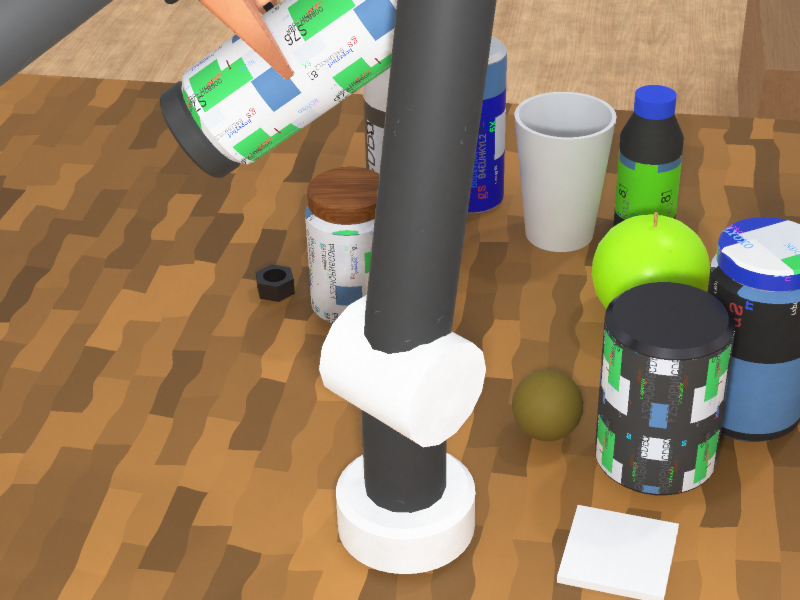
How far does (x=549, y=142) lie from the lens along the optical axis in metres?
1.02

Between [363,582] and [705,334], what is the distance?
0.780 ft

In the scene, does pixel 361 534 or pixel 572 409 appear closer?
pixel 361 534

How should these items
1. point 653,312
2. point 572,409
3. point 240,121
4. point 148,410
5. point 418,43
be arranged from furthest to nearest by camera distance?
point 148,410, point 572,409, point 653,312, point 240,121, point 418,43

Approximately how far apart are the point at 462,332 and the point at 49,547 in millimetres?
320

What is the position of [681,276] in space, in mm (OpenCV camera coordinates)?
(187, -16, 955)

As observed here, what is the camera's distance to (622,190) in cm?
107.9

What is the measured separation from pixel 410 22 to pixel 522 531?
322 mm

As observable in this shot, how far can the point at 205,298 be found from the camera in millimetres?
1042

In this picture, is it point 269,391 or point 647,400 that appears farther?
point 269,391

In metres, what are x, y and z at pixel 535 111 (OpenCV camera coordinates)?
(0.101, -0.140, 1.072)

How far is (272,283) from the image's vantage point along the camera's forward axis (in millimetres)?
1032

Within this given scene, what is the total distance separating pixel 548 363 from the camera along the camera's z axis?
0.97m

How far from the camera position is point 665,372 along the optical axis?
2.641 feet

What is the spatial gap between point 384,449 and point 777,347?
9.73 inches

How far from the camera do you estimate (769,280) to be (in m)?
0.83

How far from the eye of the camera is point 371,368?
2.463 ft
